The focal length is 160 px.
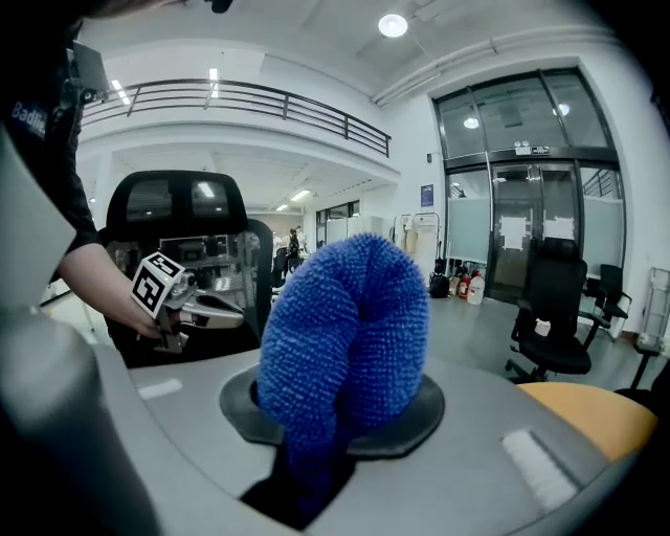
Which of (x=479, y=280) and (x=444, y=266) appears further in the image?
(x=444, y=266)

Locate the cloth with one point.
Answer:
(344, 336)

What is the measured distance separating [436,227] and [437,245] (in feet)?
1.159

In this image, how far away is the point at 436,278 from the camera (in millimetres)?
2458

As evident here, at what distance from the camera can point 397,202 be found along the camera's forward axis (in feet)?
11.308

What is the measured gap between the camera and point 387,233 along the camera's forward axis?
3.773m

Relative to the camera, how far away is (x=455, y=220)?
8.795ft

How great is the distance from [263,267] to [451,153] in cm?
405.6

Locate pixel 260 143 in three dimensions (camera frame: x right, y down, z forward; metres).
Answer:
(-1.045, -1.654, 1.771)

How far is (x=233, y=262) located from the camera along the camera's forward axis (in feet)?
1.337

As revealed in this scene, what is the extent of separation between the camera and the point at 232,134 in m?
1.544

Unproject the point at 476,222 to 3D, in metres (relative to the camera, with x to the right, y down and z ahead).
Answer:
(2.642, -0.761, 2.339)

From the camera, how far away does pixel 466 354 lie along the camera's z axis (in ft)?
3.731

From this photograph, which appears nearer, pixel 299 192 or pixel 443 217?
pixel 443 217

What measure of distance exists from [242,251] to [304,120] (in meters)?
3.047

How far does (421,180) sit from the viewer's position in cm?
286.5

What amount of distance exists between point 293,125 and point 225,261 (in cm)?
256.2

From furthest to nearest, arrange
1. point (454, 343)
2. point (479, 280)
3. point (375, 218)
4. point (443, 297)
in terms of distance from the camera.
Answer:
point (375, 218), point (443, 297), point (479, 280), point (454, 343)
